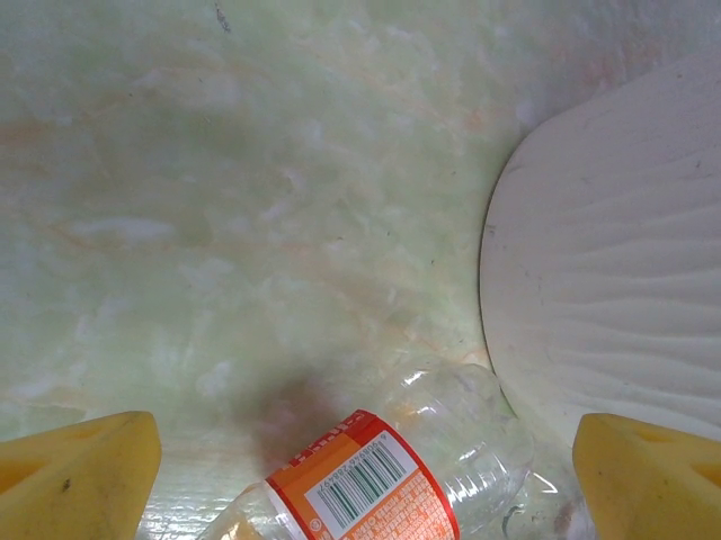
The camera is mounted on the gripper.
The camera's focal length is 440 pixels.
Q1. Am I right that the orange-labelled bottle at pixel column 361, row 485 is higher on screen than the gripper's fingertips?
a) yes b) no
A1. b)

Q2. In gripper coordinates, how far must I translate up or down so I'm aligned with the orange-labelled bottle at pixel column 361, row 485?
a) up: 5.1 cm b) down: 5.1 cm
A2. b)

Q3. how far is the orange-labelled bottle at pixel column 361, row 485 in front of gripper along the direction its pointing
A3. 1.6 cm

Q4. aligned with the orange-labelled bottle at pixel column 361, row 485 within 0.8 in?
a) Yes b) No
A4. b)

